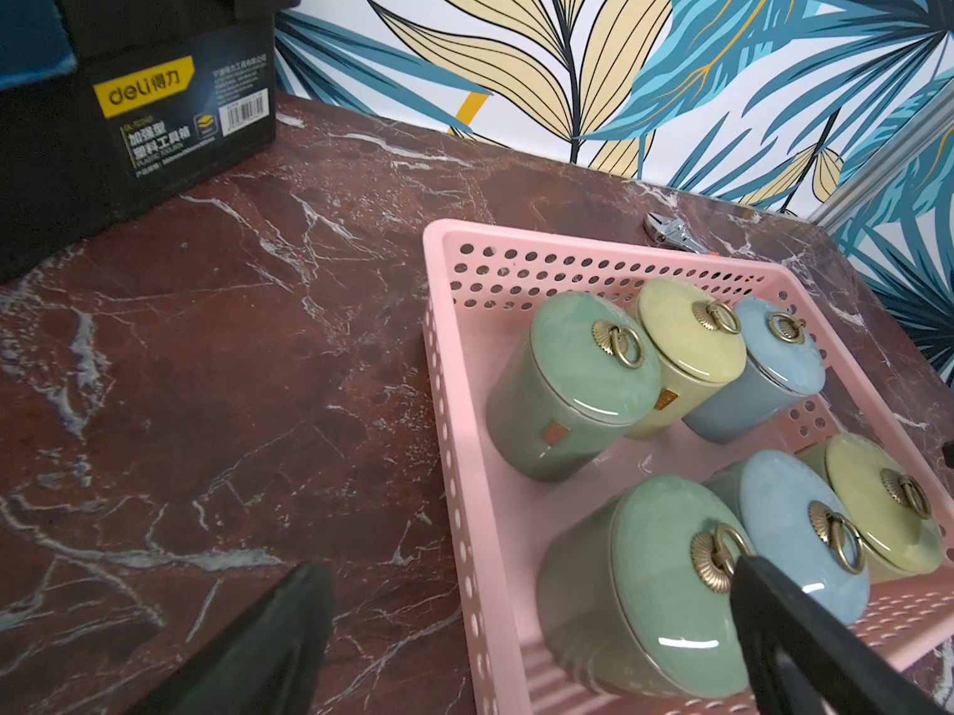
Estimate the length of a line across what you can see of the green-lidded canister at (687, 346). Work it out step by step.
Real size ≈ 8.1 cm
Edge pixels: (687, 412), (688, 283)
Size in the image = √((688 - 687)² + (412 - 283)²) = 129 px
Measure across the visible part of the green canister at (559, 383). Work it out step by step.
Real size ≈ 7.2 cm
Edge pixels: (512, 355), (630, 427)
Size in the image = √((630 - 512)² + (427 - 355)²) = 138 px
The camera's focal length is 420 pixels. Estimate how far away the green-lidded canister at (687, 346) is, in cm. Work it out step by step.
Distance = focal length × real size / size in the image = 420 × 8.1 / 129 = 26.4 cm
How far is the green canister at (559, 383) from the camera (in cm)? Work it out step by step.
Distance = focal length × real size / size in the image = 420 × 7.2 / 138 = 21.9 cm
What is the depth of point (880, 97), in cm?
61.3
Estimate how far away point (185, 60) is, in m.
0.235
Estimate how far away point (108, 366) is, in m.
0.213
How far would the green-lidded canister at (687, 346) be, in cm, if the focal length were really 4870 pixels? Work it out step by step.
Distance = focal length × real size / size in the image = 4870 × 8.1 / 129 = 305.8 cm
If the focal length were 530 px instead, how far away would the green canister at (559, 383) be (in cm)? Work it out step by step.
Distance = focal length × real size / size in the image = 530 × 7.2 / 138 = 27.7 cm
